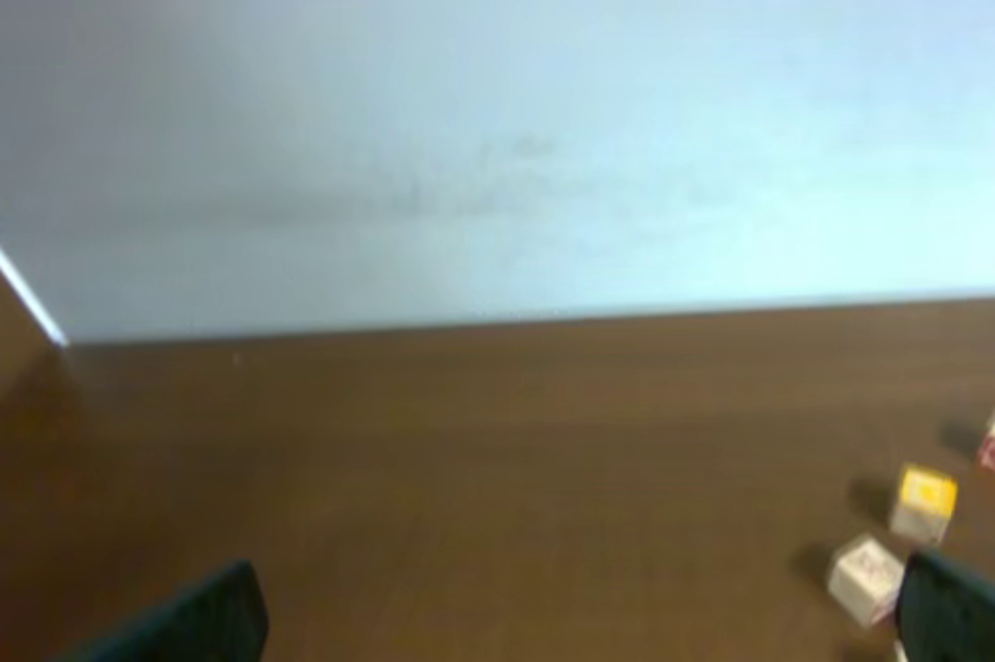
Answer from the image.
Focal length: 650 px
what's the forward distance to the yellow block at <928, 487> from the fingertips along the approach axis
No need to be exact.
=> About 0.27 metres.
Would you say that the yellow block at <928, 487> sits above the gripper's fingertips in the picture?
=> Yes.
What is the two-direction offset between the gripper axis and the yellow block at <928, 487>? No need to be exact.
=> You'd move 0.22 metres right and 0.18 metres down.
